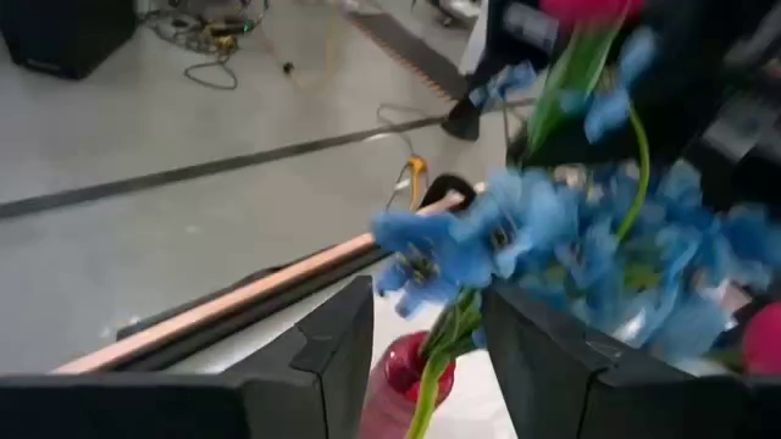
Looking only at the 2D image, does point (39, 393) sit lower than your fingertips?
Yes
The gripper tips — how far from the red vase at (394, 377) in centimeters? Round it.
17 centimeters
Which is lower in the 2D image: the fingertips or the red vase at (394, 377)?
The red vase at (394, 377)
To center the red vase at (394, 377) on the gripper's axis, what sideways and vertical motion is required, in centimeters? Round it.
Left: 1 centimeter, down: 13 centimeters
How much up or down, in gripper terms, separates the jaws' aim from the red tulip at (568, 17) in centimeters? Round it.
Up: 8 centimeters
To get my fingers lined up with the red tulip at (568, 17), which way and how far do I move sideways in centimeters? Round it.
Right: 6 centimeters
